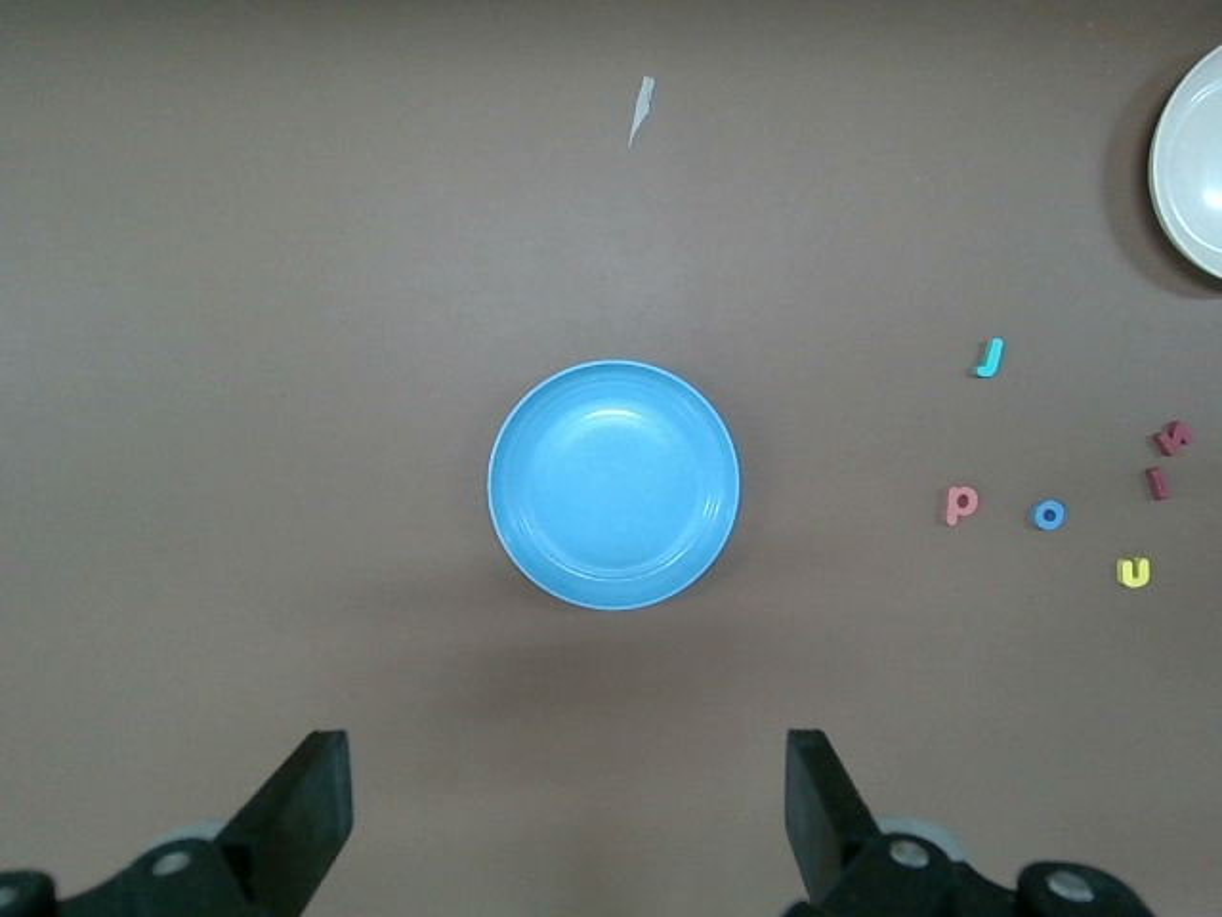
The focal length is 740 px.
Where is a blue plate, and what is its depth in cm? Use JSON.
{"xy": [613, 469], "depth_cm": 59.7}
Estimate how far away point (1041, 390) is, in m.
0.610
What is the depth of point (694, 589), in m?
0.616
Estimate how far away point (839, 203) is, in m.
0.589
